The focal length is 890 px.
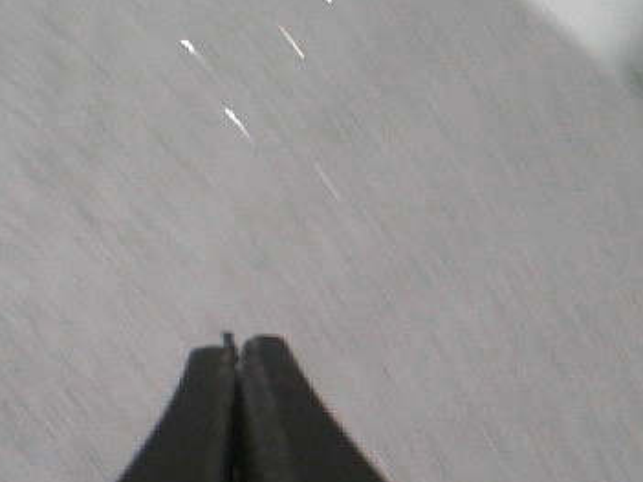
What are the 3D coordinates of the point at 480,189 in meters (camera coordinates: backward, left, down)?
(-0.498, -0.086, -0.028)

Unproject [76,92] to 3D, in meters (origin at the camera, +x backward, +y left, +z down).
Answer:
(-0.449, 0.126, -0.076)

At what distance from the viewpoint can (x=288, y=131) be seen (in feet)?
1.570

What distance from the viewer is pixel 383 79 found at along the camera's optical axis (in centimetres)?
51.6

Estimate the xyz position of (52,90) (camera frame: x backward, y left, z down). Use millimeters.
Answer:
(-445, 138, -77)

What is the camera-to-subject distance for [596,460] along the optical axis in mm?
440

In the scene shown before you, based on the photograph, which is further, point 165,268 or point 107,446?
point 165,268

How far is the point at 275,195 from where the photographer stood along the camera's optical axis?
17.96 inches

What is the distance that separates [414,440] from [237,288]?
0.105 m

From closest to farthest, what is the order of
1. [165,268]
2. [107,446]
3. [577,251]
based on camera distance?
[107,446] < [165,268] < [577,251]

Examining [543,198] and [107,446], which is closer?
[107,446]

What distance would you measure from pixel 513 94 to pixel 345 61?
0.104m

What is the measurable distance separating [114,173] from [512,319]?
21.1 cm

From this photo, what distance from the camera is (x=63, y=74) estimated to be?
0.452m

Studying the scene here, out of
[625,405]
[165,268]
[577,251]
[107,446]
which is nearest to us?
[107,446]

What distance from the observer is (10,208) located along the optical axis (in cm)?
40.6

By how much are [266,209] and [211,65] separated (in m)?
0.094

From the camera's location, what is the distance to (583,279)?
48.9 centimetres

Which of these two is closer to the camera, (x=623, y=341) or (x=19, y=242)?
(x=19, y=242)

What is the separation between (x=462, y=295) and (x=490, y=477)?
8.8 cm

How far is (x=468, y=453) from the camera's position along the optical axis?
421 mm

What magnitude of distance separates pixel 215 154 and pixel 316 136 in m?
0.059

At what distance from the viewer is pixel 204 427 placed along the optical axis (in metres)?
0.091
